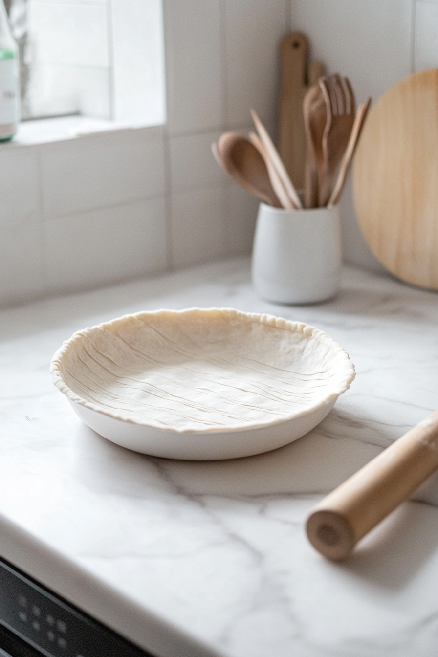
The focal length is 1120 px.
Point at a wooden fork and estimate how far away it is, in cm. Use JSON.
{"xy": [335, 131], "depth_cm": 136.5}
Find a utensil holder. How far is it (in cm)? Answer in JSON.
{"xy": [296, 254], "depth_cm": 139.2}
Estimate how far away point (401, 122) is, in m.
1.428
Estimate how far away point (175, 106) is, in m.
1.502
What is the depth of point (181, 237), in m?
1.571
